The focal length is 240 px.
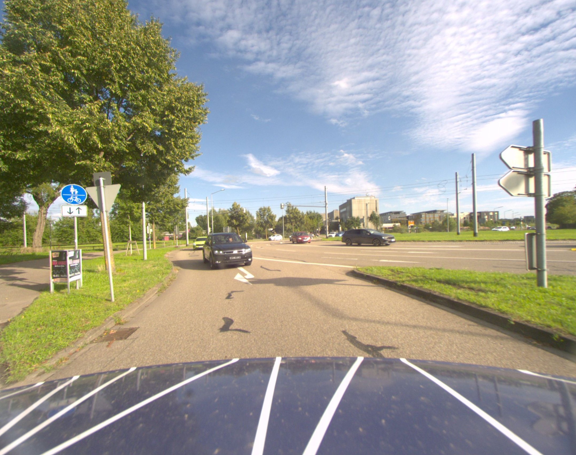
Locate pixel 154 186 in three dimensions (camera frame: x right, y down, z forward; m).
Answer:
(-7.14, -2.19, 12.75)

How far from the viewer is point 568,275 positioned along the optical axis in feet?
25.1

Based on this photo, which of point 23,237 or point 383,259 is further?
point 23,237

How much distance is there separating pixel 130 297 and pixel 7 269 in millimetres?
12644

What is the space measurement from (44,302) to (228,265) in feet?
18.9

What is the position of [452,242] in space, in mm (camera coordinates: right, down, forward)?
(12695, 1236, 19186)

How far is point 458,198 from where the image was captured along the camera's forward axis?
3388 centimetres

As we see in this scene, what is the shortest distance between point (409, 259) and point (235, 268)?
335 inches

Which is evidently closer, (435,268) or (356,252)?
(435,268)

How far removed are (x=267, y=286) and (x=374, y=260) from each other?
21.8 ft

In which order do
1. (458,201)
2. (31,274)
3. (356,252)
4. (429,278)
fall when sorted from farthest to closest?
1. (458,201)
2. (356,252)
3. (31,274)
4. (429,278)

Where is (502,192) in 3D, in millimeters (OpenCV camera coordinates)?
(4002, -640, 4708)

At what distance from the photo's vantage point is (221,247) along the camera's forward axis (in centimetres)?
1108

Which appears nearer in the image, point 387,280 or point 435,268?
point 387,280

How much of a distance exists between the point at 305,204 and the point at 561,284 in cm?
3538

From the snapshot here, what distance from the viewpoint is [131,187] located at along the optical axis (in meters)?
11.6

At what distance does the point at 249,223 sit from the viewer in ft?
234

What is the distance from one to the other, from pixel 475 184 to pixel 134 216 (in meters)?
32.3

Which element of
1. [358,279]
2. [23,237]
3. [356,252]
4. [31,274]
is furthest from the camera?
[23,237]

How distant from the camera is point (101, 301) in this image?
5993 mm

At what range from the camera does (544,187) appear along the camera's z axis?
533cm

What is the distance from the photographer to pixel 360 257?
1340cm

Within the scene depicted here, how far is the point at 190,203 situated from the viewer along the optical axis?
95.9ft
